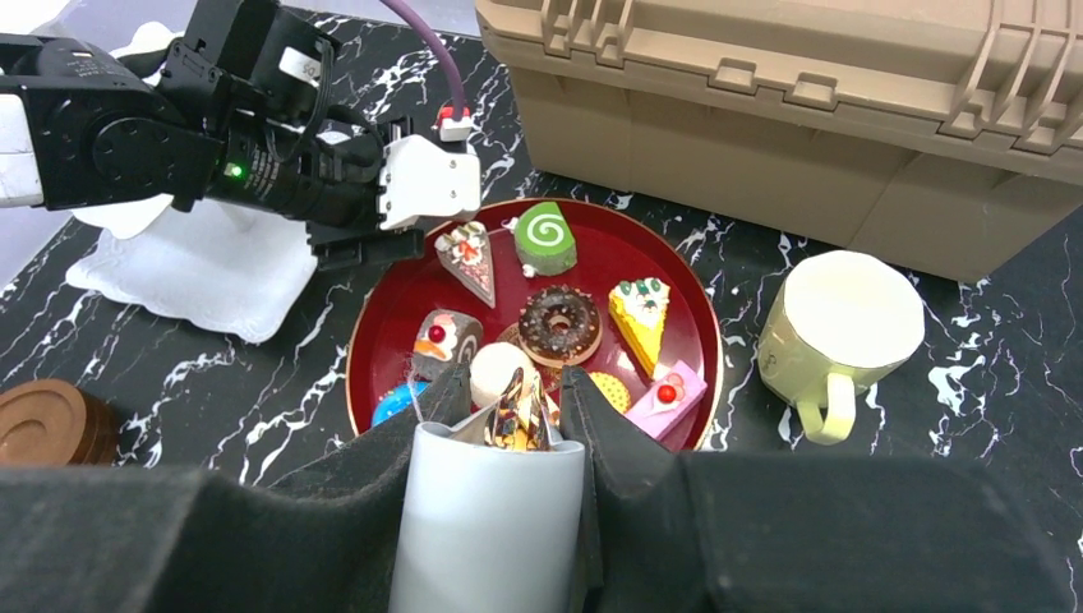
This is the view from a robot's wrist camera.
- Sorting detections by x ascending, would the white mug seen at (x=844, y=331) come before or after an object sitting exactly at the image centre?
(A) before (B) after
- B
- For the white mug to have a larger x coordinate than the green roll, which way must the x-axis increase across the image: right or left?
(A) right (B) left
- A
